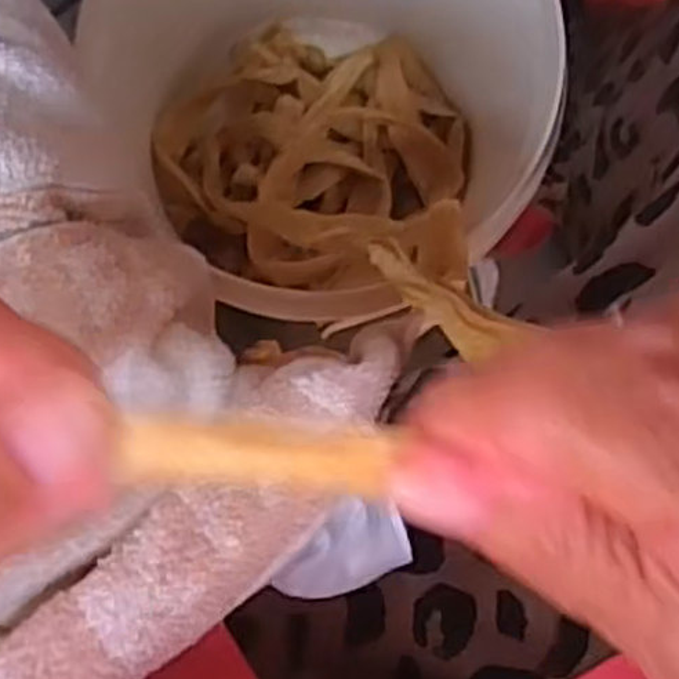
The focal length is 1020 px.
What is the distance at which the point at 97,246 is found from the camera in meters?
0.355

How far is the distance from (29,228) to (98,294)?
0.032 m

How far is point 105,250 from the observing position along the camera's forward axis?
35.8 cm

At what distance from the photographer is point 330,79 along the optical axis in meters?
0.763

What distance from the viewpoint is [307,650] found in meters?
0.354

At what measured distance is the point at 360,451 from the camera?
0.163m

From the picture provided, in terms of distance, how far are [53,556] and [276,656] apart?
94mm

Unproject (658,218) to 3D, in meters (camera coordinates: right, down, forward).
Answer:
(0.099, -0.037, 0.328)

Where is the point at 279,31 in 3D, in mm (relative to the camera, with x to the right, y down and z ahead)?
(-48, -238, 796)

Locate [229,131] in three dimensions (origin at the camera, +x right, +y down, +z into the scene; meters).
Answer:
(-0.081, -0.150, 0.743)

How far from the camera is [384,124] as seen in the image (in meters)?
0.755

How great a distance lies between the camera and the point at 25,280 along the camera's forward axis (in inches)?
13.05

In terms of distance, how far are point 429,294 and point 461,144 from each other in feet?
1.324

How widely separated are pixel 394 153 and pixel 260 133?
100 mm

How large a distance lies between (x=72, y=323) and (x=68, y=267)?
0.064 ft

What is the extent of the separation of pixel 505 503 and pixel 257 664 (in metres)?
0.222

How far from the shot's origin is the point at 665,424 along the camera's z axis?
14.1 centimetres

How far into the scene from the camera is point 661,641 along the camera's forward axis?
0.520ft
